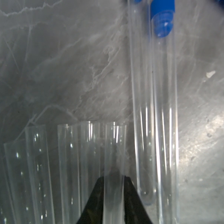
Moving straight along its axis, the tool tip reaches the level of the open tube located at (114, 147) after 0.02 m.
